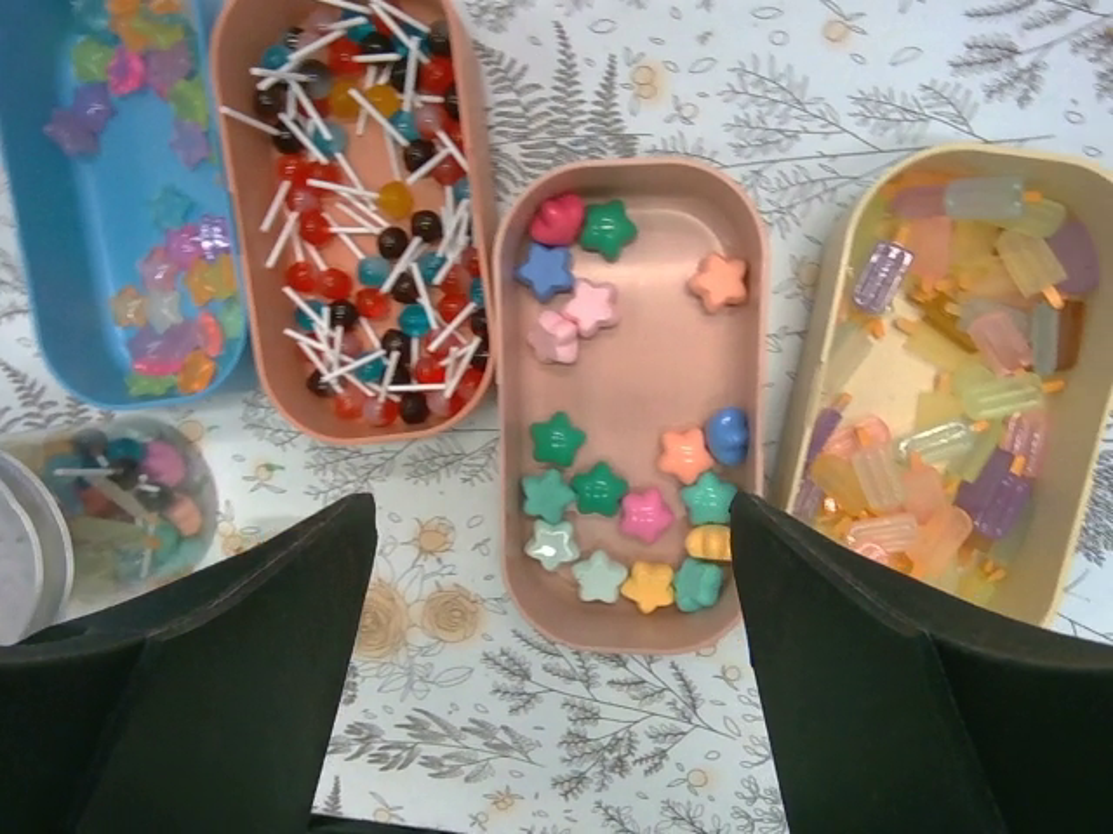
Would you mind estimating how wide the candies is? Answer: approximately 2.2 centimeters
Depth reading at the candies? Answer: approximately 29.2 centimeters
